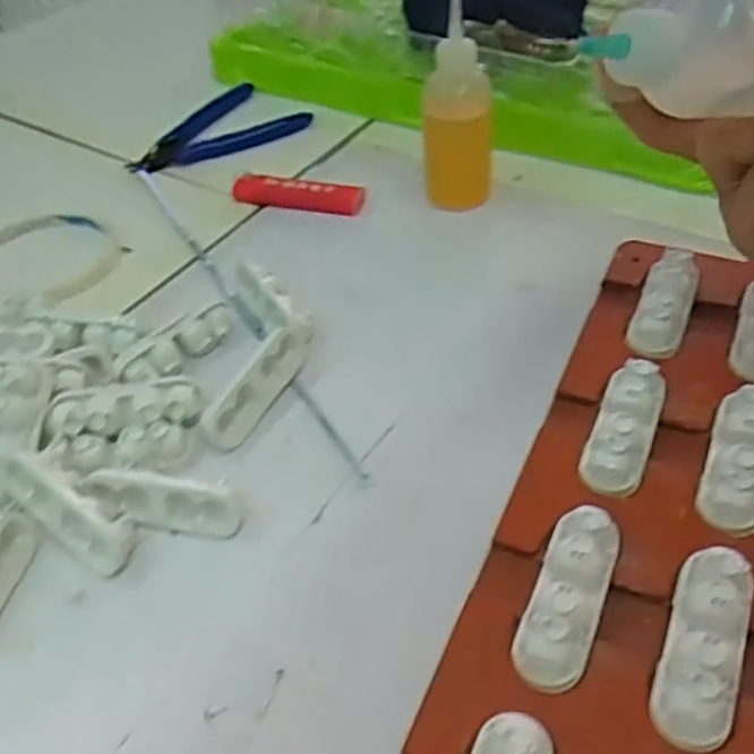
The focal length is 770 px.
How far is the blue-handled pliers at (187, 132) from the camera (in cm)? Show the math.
Edge pixels: (129, 170), (312, 113)
Actual span across the view ≈ 12.3 cm
Span in pixels = √((312 − 129)² + (170 − 113)²) = 192 px
Depth = focal length × actual span ÷ span in pixels = 770 × 12.3 ÷ 192 = 49.3 cm
